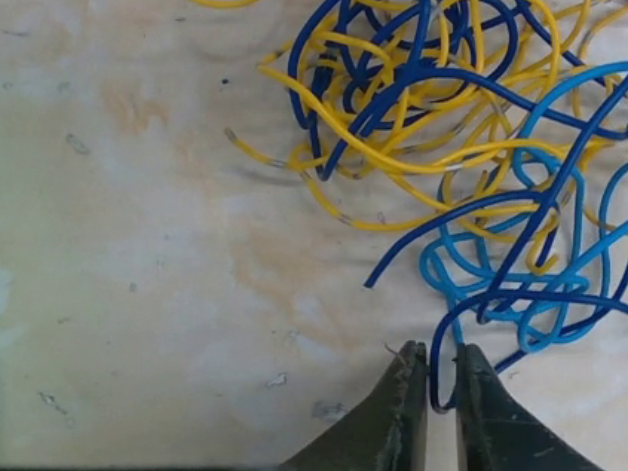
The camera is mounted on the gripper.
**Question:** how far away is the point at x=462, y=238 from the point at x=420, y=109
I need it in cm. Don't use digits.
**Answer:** Three centimetres

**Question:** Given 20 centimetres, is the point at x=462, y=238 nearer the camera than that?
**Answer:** Yes

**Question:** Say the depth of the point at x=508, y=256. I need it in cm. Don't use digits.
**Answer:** Fourteen centimetres

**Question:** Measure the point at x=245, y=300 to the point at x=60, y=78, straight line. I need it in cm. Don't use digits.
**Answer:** Seven centimetres

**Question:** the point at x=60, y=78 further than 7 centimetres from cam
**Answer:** Yes

